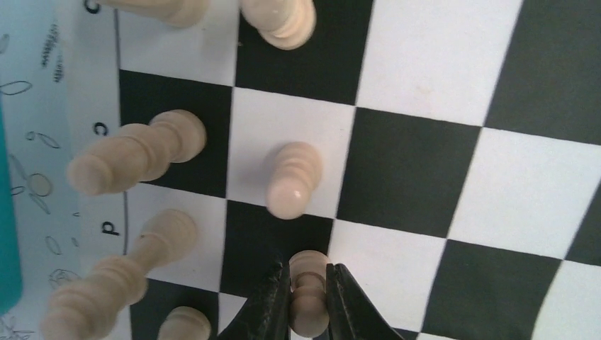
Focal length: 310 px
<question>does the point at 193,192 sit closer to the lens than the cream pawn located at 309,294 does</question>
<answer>No</answer>
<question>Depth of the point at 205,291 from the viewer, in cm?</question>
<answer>11.6 cm</answer>
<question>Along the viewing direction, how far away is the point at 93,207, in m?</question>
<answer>0.111 m</answer>
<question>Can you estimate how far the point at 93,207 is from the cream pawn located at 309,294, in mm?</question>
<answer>85 mm</answer>
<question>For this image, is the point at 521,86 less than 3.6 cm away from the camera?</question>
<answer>No</answer>
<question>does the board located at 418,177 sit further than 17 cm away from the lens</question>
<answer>No</answer>
